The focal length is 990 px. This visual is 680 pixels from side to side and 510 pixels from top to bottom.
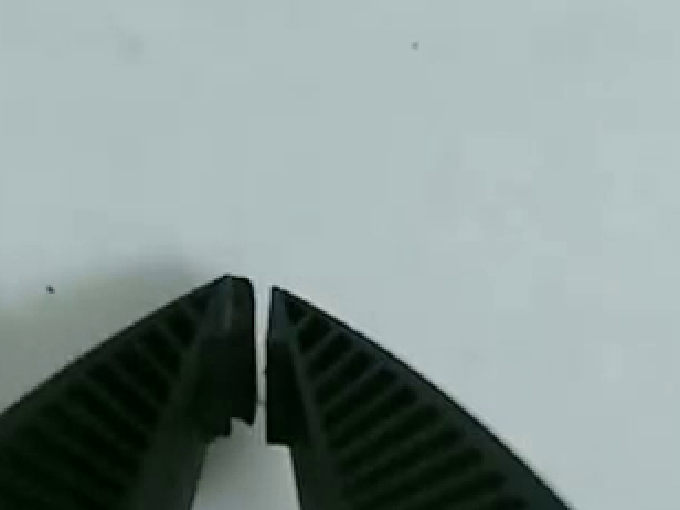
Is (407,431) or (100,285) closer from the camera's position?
(407,431)

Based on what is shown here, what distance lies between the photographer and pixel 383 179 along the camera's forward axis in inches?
5.26

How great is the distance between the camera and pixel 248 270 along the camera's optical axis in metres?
0.132

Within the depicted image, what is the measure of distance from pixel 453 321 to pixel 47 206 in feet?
0.183

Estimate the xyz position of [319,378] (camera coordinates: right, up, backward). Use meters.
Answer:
(-0.002, -0.014, -0.111)

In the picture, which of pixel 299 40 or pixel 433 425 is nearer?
pixel 433 425

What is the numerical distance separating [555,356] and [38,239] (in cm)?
7.1

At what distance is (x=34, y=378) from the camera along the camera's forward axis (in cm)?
12.9

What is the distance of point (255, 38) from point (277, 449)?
54 millimetres

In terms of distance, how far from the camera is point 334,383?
110mm

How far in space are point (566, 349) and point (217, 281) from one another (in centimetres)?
4.9

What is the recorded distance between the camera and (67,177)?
0.128m

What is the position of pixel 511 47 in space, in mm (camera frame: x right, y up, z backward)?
(23, 28, -135)

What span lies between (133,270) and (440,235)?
41 mm

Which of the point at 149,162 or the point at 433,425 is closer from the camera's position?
the point at 433,425

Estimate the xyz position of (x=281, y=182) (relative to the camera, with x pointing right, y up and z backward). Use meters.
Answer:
(-0.008, 0.010, -0.132)

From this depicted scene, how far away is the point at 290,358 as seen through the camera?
4.47 inches

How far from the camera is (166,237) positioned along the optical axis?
130mm

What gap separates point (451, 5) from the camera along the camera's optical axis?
0.134 meters

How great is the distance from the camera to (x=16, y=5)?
12.6cm

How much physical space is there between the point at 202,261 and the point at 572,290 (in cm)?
5.1
